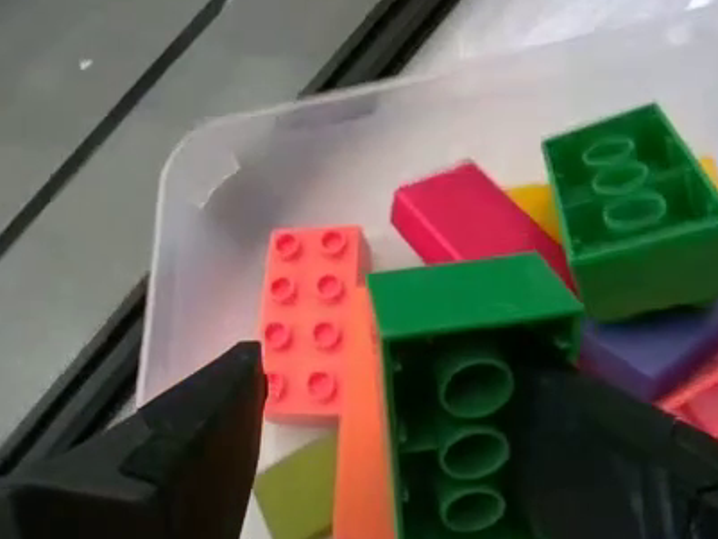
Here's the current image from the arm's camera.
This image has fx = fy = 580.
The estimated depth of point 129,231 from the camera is one hundred thirty-nine centimetres.
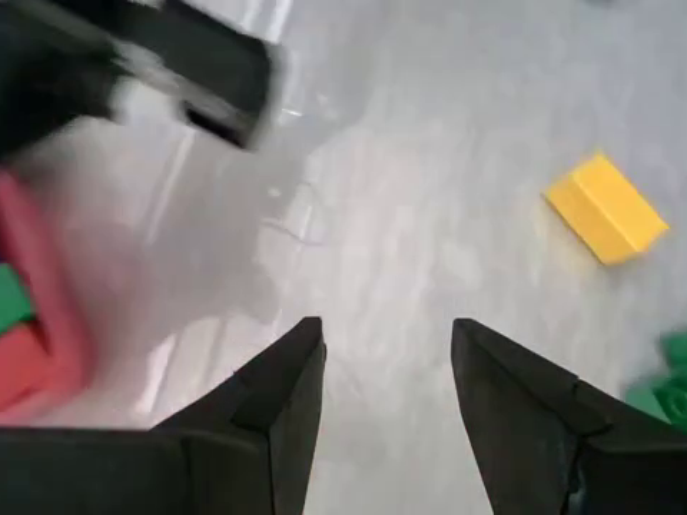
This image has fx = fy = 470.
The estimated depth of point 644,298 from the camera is twenty-nine centimetres.
